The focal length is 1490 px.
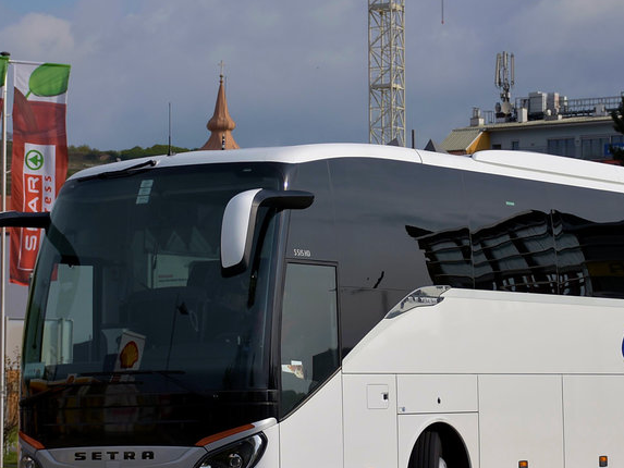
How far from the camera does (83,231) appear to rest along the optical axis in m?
12.6

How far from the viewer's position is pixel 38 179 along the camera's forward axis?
33035mm

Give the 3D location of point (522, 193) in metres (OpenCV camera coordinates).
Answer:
(2.11, -0.41, 14.92)

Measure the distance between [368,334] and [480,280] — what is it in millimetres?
1891

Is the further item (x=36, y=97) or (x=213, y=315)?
(x=36, y=97)

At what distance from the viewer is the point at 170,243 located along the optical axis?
479 inches

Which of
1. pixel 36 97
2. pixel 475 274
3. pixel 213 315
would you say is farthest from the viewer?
pixel 36 97

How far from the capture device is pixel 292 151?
12.4 metres

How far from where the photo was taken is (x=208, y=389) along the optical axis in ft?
37.8

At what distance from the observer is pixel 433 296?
13.2 metres

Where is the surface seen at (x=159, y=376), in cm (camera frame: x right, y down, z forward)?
(-119, 111, 1167)

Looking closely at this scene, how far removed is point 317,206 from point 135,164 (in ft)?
5.66

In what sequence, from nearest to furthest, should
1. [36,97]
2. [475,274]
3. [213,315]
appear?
1. [213,315]
2. [475,274]
3. [36,97]

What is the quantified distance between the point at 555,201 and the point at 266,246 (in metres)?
4.60

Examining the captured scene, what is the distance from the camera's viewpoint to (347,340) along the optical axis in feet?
40.2

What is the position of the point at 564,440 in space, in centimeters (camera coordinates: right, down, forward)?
(253, 207, 1495)

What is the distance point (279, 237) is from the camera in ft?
38.9

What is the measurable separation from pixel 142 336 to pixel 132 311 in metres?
0.25

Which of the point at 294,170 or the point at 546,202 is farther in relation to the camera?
the point at 546,202

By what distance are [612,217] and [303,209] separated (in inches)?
207

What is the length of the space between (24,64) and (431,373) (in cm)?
2177

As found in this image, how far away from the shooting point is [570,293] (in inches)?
600
